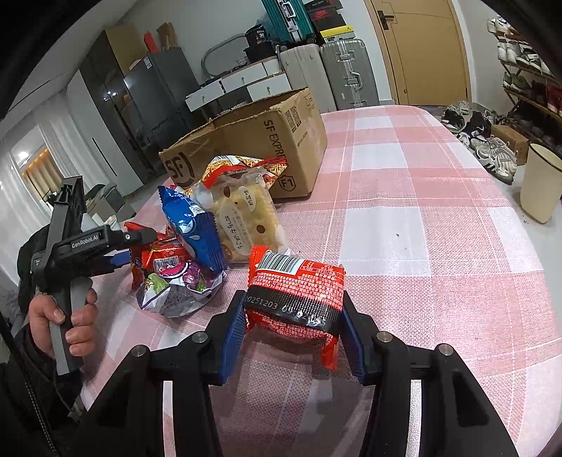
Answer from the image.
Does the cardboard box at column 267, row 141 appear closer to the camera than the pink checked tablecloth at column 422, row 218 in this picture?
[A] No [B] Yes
A

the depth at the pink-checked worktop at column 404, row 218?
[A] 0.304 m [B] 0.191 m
B

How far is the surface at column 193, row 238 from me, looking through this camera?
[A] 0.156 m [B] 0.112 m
A

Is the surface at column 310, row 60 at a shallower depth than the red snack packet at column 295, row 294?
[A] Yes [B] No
B

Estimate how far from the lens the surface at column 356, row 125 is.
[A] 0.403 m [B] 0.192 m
A

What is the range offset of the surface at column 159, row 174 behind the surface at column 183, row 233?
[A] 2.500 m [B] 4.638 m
A

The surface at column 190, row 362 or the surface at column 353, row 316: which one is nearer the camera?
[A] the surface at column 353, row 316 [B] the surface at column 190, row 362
B

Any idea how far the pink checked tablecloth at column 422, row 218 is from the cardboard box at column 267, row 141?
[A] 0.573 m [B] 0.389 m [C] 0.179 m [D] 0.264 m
C

